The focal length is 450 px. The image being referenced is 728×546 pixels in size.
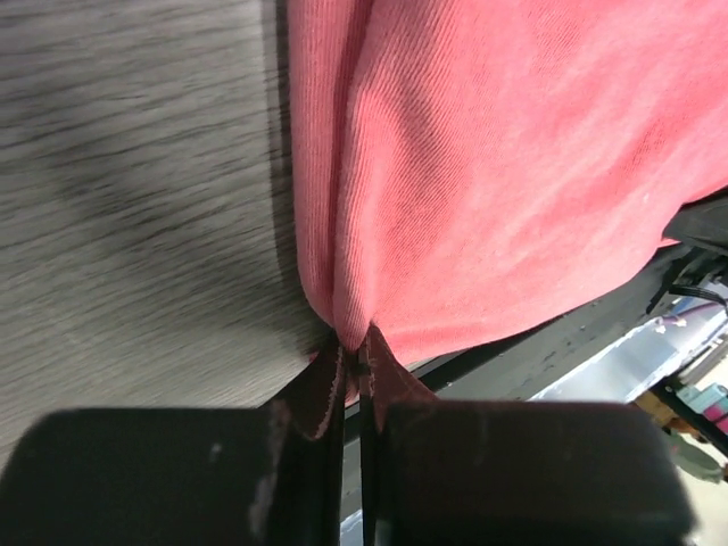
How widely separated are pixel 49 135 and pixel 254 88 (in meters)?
0.034

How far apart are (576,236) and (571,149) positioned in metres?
0.055

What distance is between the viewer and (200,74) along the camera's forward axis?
0.075m

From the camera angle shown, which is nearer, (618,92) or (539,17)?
(539,17)

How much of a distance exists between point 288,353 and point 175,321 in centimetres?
4.3

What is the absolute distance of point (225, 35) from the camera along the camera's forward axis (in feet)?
0.239

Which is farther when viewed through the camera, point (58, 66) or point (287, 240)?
point (287, 240)

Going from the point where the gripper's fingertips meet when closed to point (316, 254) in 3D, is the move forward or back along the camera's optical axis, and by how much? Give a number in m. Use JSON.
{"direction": "back", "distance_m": 0.035}

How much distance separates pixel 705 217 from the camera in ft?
0.737

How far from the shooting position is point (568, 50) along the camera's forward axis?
0.117 m

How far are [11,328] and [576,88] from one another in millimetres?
152

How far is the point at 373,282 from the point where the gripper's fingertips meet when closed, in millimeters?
27

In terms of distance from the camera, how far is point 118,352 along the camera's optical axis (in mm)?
104

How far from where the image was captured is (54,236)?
0.079 metres

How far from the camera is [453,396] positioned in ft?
0.820

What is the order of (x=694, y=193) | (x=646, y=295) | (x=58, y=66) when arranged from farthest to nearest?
(x=646, y=295) > (x=694, y=193) > (x=58, y=66)

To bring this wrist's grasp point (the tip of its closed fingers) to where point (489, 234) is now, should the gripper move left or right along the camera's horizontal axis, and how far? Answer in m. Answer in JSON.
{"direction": "right", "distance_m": 0.046}

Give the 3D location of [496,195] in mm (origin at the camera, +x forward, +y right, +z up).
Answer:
(140, 41, 25)

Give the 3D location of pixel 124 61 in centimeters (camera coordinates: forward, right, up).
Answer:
(6.8, -3.7, 3.3)

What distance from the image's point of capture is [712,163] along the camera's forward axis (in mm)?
211

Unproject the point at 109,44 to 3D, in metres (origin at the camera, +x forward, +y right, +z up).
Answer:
(0.065, -0.038, 0.034)

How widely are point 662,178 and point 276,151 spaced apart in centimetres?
18.5

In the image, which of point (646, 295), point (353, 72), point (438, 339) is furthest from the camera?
point (646, 295)

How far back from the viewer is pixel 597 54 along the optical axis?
125 mm

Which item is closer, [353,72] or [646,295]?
[353,72]

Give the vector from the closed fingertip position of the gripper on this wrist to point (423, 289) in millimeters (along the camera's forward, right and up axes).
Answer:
(0, 23, 14)

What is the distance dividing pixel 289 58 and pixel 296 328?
7.8 cm
